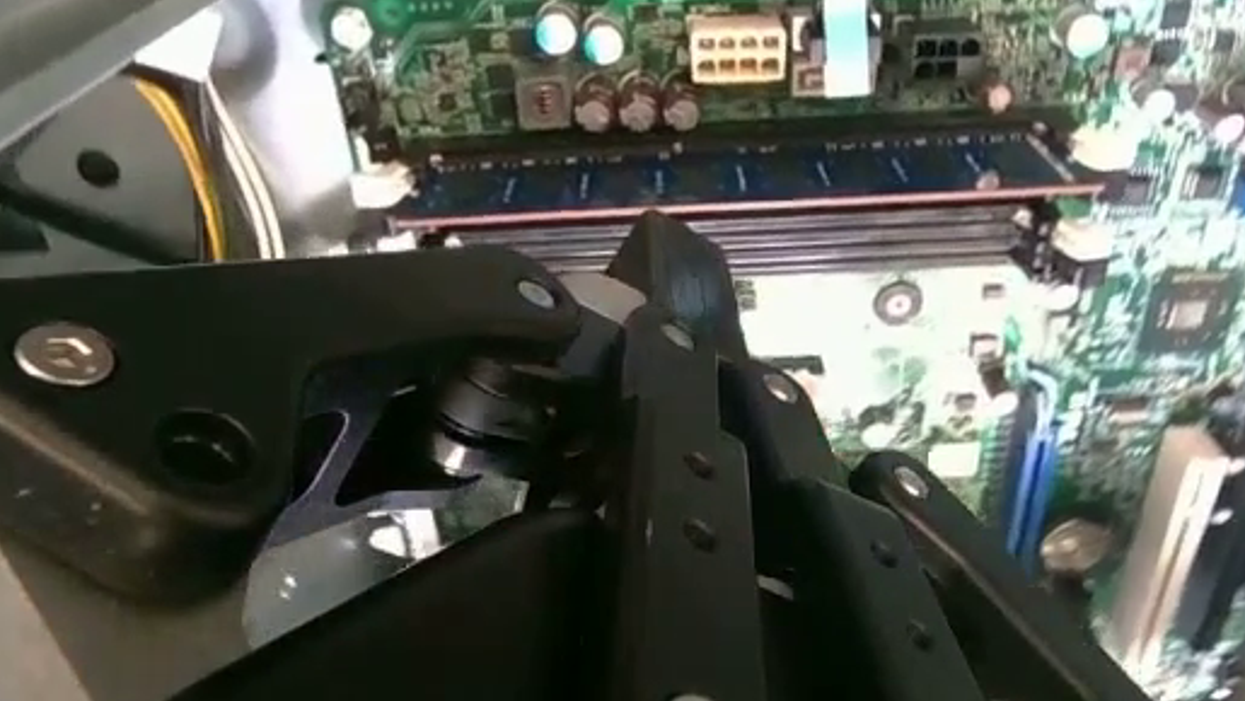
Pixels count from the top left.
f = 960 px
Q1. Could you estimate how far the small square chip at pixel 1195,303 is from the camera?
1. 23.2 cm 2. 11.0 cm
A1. 1. 23.2 cm

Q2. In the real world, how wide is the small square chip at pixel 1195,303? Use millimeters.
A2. 23 mm.

